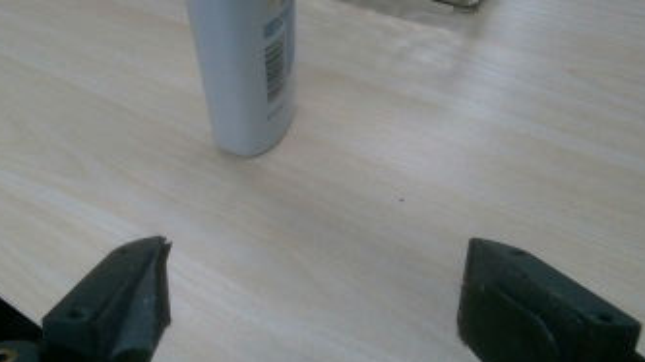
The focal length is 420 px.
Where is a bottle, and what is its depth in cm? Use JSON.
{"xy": [243, 28], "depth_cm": 15.0}
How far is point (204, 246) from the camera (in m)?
0.174
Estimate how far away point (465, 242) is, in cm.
17.0
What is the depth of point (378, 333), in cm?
15.0
